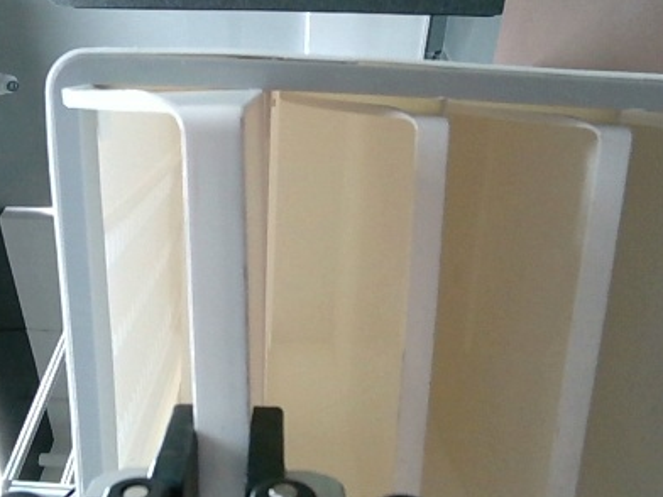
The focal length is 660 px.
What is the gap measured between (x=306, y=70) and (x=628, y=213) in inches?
6.13

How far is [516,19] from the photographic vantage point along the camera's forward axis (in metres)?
0.61

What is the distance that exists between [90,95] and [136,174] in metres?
0.07

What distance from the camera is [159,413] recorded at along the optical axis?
29.0cm

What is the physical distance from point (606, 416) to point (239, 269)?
235mm

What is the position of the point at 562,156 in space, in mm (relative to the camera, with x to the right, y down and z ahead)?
(80, -32, 235)

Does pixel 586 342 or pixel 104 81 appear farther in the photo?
pixel 586 342

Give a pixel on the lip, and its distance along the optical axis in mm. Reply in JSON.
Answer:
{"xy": [220, 247], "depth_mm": 131}

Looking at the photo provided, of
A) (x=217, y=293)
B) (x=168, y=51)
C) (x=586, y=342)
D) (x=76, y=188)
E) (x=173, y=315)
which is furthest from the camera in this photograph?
(x=173, y=315)

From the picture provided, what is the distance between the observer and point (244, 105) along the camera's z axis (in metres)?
0.13

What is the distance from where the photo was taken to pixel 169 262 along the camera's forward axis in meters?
0.28

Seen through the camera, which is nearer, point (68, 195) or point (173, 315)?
point (68, 195)

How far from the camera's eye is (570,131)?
0.755ft

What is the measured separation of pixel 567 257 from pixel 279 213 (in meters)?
0.11

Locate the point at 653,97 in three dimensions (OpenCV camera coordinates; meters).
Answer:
(0.100, -0.048, 0.213)

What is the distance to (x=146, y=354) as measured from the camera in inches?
10.99

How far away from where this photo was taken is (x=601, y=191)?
234 mm

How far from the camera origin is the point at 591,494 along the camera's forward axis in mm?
318
